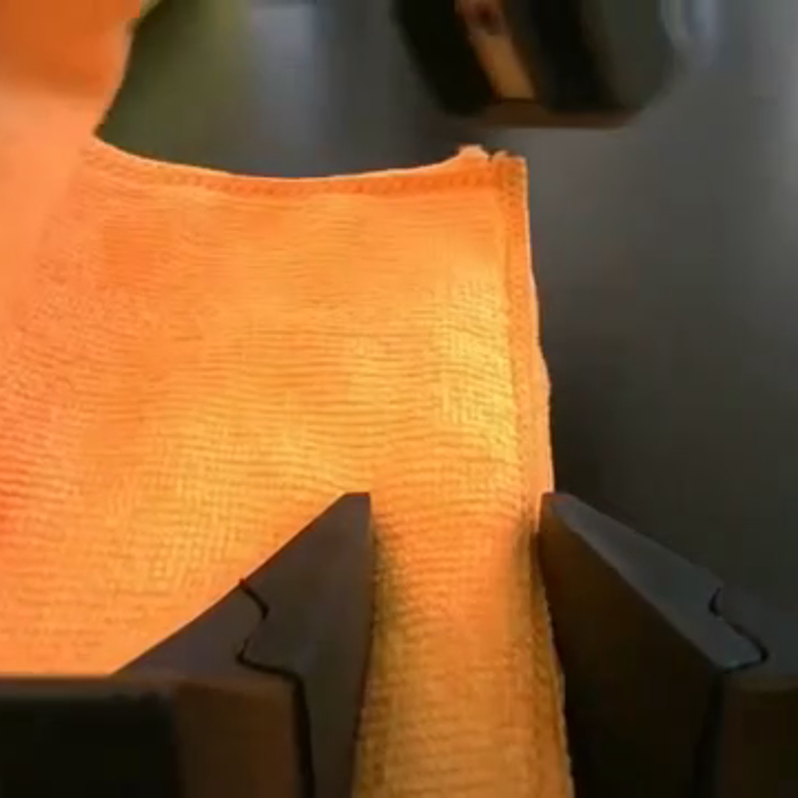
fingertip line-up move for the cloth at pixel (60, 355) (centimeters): left 7; up 2
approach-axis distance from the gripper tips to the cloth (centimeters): 3
